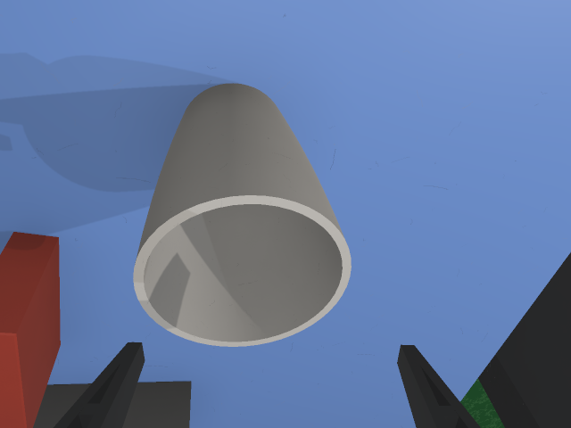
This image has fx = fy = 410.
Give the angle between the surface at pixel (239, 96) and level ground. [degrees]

84

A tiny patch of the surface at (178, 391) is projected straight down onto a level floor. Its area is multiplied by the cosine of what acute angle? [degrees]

90

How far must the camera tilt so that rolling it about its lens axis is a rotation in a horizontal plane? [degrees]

39

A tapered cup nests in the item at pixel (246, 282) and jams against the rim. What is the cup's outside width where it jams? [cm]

6.4

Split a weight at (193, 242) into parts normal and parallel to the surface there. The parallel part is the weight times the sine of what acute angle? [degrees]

86

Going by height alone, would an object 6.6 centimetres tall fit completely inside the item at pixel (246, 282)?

yes

